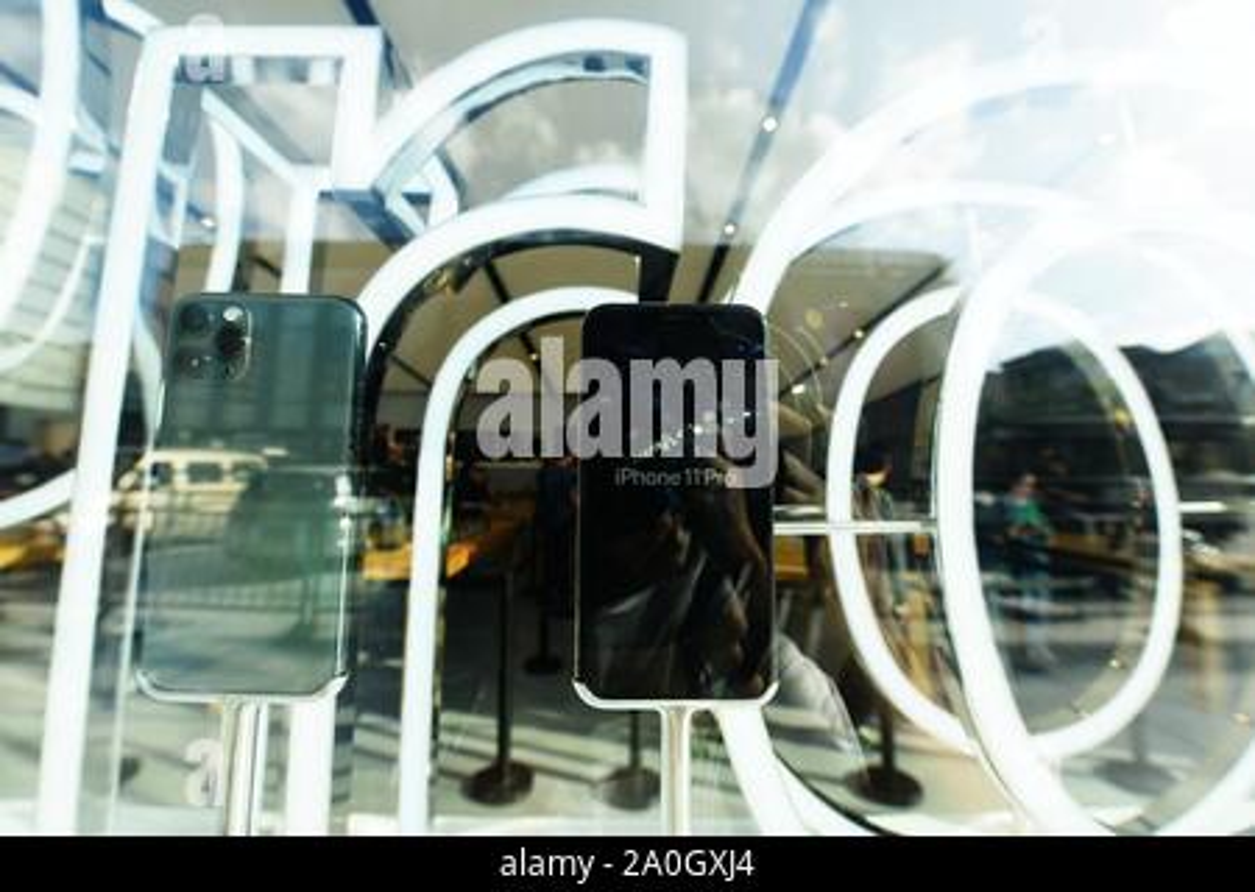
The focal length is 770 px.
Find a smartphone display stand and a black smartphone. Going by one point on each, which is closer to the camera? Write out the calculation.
Smartphone display stand: at (676, 767), depth ~ 25.8 cm
Black smartphone: at (249, 500), depth ~ 28.5 cm
Comparison: 25.8 < 28.5
Answer: smartphone display stand
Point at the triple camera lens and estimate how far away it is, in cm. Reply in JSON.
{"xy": [210, 341], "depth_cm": 27.4}
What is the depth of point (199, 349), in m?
0.274
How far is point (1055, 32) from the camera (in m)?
0.334
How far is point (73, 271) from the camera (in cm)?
33.5
